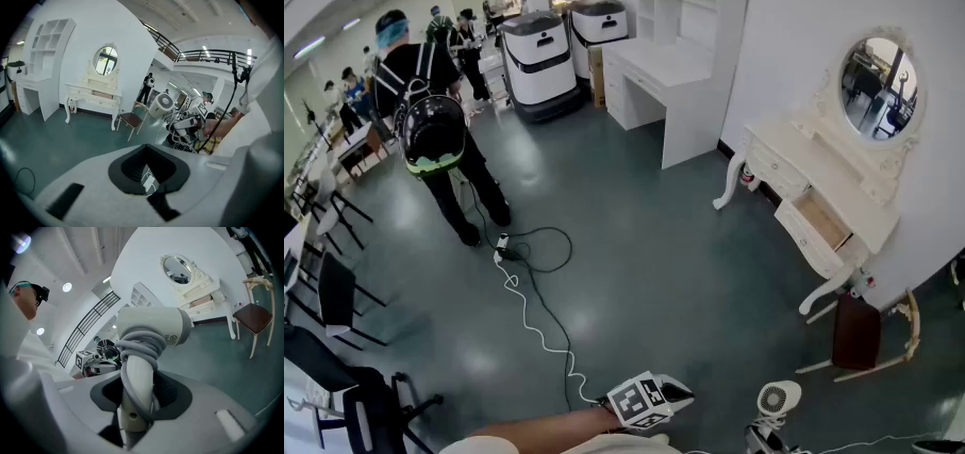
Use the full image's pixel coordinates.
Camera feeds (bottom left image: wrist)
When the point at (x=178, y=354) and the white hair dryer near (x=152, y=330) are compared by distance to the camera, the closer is the white hair dryer near (x=152, y=330).
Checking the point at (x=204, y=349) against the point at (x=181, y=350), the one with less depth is the point at (x=204, y=349).
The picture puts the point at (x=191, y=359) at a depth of 3.4 feet.
